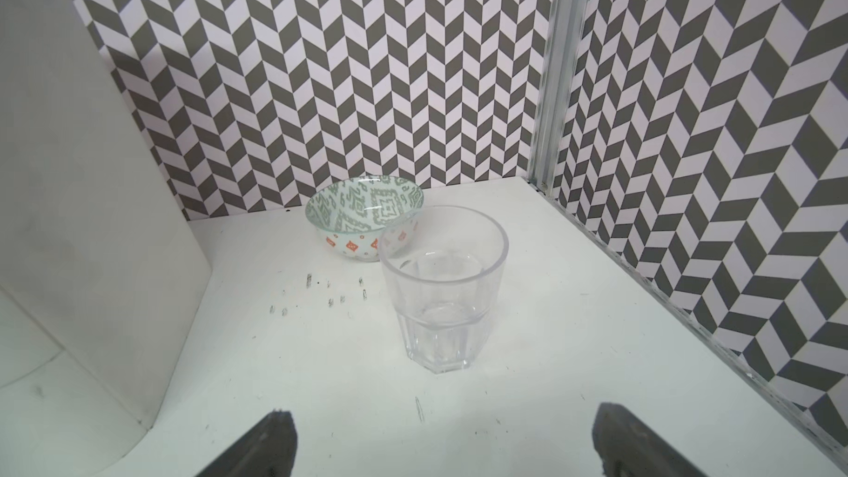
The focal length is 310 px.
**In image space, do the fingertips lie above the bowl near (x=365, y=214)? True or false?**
False.

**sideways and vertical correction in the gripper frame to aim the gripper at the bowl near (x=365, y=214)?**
It's 2.6 inches to the left and 2.6 inches down.

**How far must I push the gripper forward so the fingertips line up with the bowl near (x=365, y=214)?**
11.9 inches along the approach axis.

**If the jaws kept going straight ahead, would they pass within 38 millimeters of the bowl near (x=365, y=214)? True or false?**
False.

